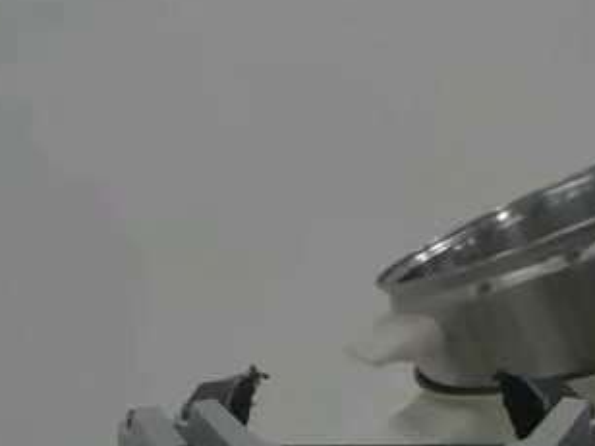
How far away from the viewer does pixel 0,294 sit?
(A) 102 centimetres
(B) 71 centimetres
B
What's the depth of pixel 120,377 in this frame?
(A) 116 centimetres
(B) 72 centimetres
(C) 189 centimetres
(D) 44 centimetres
B
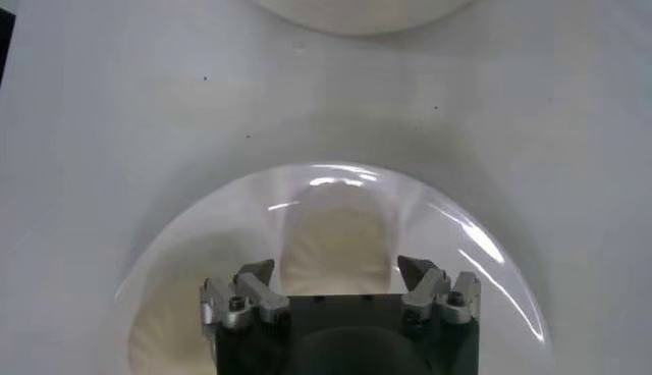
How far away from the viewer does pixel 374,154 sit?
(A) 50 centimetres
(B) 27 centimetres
B
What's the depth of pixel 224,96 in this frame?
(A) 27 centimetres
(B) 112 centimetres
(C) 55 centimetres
A
